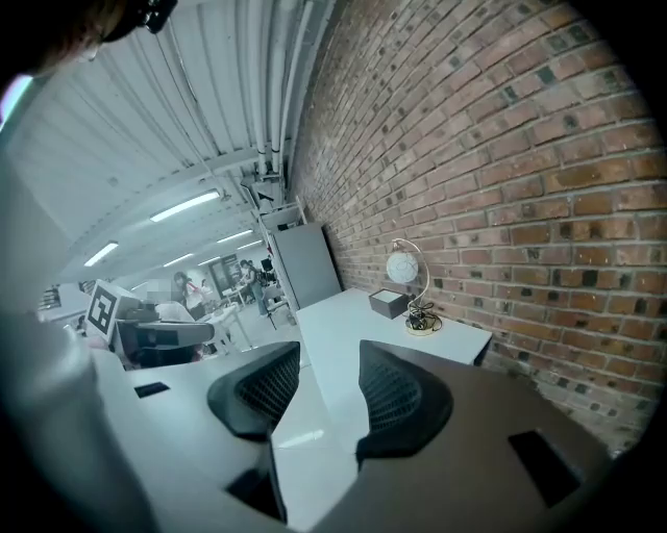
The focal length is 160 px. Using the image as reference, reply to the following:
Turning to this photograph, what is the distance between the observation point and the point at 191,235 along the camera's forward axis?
11.097ft

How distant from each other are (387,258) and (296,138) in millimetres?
1743

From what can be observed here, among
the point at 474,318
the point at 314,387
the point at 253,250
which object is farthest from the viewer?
the point at 253,250

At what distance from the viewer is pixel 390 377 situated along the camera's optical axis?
6.9cm

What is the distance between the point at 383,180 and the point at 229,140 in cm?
213.7

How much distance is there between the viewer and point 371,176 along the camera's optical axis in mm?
762

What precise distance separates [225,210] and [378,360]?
174.05 inches

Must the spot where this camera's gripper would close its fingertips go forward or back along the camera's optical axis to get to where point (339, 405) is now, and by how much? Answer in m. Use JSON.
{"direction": "forward", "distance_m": 0.286}

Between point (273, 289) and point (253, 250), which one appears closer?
point (273, 289)

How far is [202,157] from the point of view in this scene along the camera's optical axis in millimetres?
1520

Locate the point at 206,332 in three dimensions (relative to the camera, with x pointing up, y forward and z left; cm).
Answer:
(-9.3, 17.0, 16.9)

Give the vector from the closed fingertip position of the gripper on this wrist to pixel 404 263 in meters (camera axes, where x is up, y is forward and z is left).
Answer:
(0.052, 0.481, -0.294)

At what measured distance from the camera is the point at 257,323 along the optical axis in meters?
3.357

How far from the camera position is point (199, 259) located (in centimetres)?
355.7

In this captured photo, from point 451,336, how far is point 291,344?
26.30 inches

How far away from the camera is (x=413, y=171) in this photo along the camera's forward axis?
0.529m

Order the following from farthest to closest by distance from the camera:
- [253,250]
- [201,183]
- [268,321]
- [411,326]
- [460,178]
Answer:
[253,250] > [268,321] > [201,183] > [411,326] > [460,178]

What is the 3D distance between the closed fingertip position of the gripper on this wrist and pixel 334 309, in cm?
109.9

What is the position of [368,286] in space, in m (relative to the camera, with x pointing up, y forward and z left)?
(-0.187, 1.249, -0.295)

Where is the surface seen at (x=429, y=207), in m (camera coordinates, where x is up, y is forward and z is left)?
(0.216, 0.531, -0.376)

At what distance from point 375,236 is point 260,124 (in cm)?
147.5

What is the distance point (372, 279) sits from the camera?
1151 millimetres

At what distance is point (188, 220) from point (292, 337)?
3.615 metres

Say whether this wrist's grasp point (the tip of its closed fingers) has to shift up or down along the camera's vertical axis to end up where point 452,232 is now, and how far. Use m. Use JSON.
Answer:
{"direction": "up", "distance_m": 0.164}

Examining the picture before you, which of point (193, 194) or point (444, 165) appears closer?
point (444, 165)

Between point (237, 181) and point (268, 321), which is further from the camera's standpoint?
point (268, 321)

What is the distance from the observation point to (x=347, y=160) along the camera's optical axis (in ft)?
2.916
